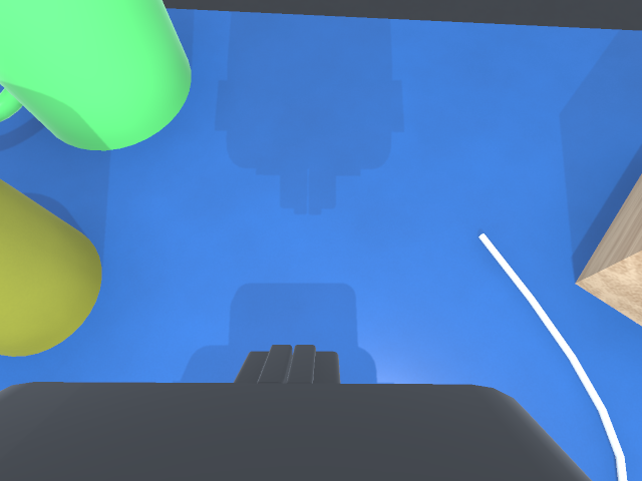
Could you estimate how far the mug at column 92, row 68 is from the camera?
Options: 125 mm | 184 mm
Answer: 184 mm
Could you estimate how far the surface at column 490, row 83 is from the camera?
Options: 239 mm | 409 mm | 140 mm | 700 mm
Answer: 239 mm
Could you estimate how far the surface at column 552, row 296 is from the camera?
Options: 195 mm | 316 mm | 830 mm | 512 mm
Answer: 195 mm
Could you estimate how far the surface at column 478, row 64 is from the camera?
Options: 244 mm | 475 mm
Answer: 244 mm
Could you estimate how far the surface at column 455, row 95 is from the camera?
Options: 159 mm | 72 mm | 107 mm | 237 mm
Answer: 237 mm
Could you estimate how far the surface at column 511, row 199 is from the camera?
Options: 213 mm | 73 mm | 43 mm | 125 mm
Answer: 213 mm
